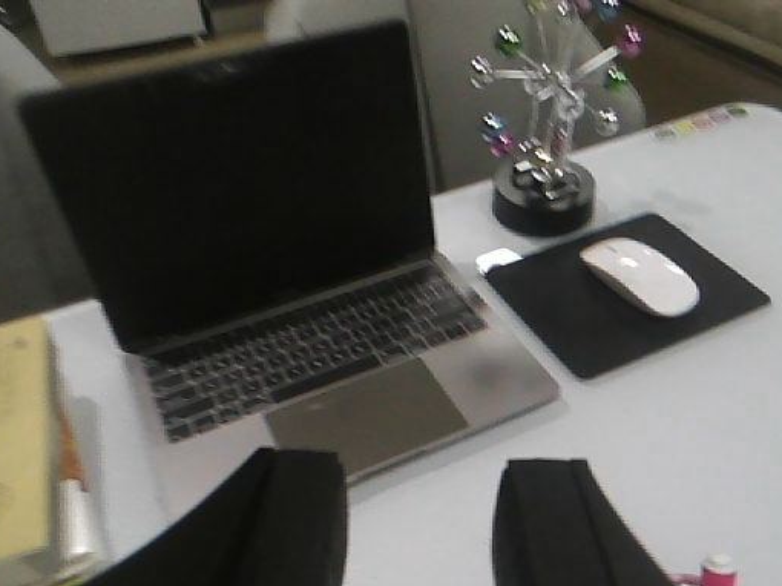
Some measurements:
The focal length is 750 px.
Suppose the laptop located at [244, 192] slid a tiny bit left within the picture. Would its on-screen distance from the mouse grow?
Yes
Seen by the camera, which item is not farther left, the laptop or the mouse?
The mouse
